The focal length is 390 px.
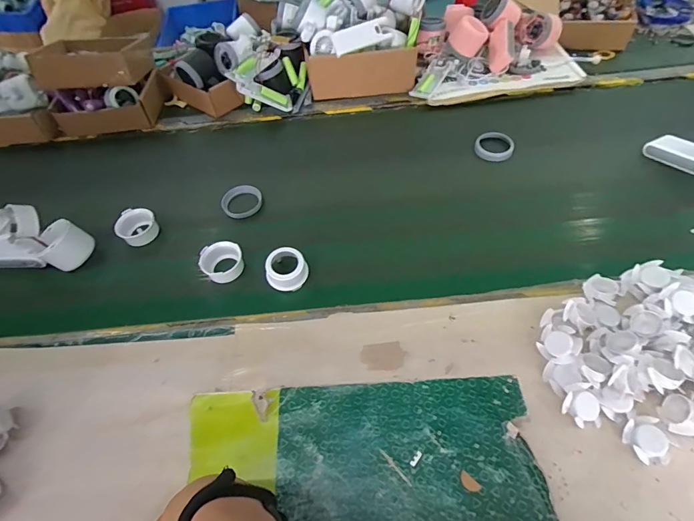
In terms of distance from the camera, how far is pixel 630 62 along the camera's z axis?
2.359 ft

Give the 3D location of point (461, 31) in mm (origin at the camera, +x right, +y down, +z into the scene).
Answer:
(205, -411, 698)

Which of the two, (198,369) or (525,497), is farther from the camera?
(198,369)

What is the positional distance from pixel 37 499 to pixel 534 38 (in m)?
0.990

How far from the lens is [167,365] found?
440 millimetres

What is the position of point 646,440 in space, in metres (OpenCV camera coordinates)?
(0.275, 0.165, 0.357)

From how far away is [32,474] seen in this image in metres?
0.385

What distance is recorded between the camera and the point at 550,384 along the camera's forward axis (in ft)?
1.302

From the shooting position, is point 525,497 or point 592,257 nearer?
point 525,497

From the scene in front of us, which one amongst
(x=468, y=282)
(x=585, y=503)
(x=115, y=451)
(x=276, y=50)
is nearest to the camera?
(x=585, y=503)

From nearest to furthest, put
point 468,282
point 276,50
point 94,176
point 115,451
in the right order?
point 115,451 → point 468,282 → point 276,50 → point 94,176

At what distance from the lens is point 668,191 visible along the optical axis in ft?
1.827

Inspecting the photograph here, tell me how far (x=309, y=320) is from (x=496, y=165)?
389 millimetres

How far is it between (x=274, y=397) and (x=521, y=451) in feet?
0.806

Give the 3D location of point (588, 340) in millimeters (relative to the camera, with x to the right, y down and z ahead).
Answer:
(259, 86, 416)

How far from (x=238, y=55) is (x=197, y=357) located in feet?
1.769

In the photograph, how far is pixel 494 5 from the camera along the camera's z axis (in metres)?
0.750

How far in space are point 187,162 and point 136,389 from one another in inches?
18.57

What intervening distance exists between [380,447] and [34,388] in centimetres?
38.7

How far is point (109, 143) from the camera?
2.455 feet

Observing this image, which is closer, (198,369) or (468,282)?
(198,369)

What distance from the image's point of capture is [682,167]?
550 millimetres

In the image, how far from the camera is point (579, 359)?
0.396 metres
